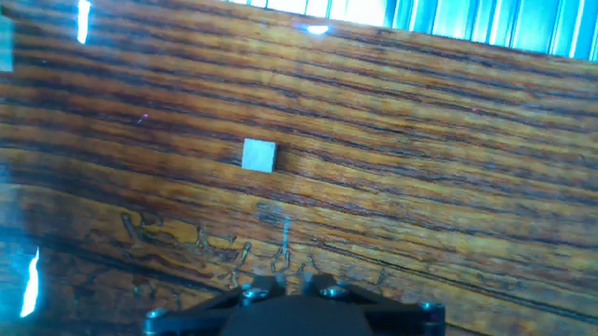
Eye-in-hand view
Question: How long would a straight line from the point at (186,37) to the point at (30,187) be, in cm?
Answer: Around 22.2 cm.

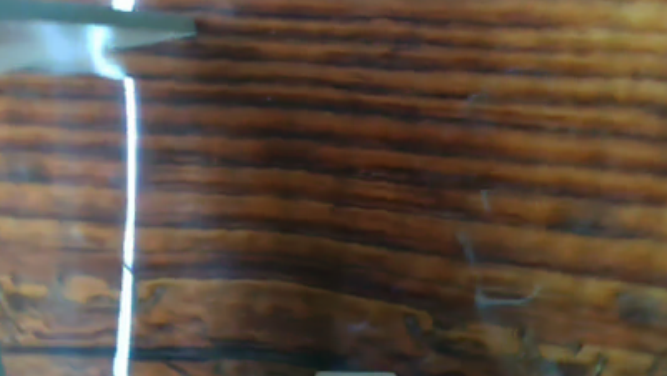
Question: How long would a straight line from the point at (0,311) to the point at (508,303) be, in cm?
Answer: Around 37.1 cm.

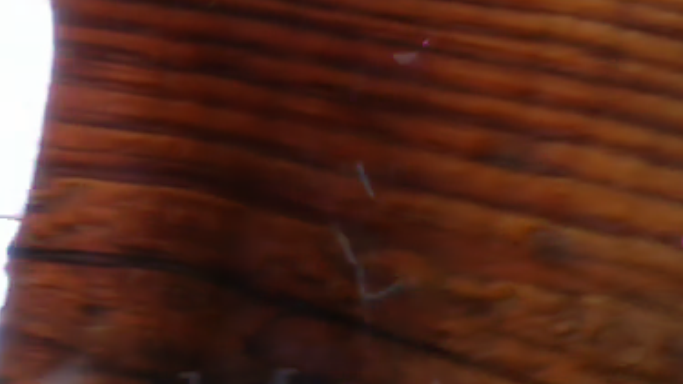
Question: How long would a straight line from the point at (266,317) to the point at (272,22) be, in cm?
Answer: Around 20.1 cm.

